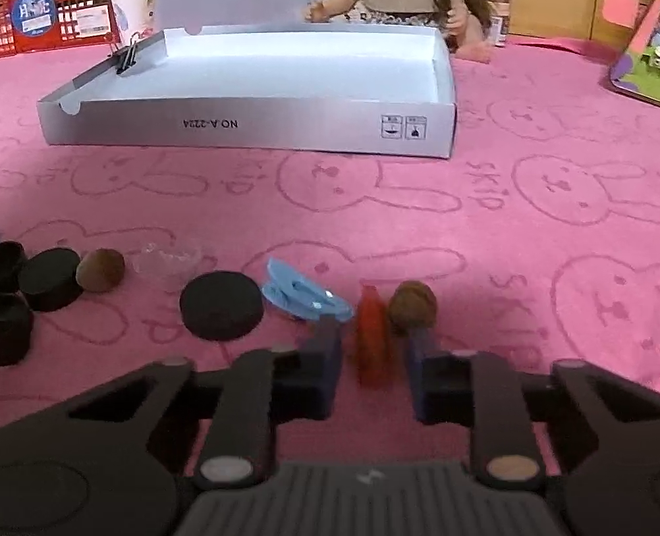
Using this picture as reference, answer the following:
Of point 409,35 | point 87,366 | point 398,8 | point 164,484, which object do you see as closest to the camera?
point 164,484

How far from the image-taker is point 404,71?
0.410 meters

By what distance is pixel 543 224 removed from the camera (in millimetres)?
232

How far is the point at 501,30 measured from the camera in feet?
1.616

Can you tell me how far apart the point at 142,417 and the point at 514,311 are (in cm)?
15.5

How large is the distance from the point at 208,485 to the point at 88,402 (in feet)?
0.103

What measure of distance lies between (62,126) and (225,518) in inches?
13.28

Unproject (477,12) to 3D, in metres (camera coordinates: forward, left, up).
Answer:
(0.461, -0.157, 0.273)

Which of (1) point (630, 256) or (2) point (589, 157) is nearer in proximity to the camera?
(1) point (630, 256)

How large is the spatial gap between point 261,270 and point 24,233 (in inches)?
5.65

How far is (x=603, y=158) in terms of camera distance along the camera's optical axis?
28.8 cm

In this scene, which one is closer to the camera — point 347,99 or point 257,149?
point 347,99

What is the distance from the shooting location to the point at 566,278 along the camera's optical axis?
200 mm

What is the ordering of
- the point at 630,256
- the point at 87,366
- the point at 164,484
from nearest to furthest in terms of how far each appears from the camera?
the point at 164,484 < the point at 87,366 < the point at 630,256

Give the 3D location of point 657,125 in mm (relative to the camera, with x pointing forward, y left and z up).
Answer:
(333, -275, 114)

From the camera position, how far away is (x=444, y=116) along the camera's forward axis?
0.266m

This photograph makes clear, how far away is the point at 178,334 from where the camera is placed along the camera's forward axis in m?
0.183

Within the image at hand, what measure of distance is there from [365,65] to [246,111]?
7.37 inches

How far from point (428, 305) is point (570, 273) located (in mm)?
78

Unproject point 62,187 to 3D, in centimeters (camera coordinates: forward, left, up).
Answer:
(27.1, 16.8, 4.5)

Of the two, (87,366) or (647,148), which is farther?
(647,148)

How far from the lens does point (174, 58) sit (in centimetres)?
47.2

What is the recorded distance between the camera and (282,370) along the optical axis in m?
0.095
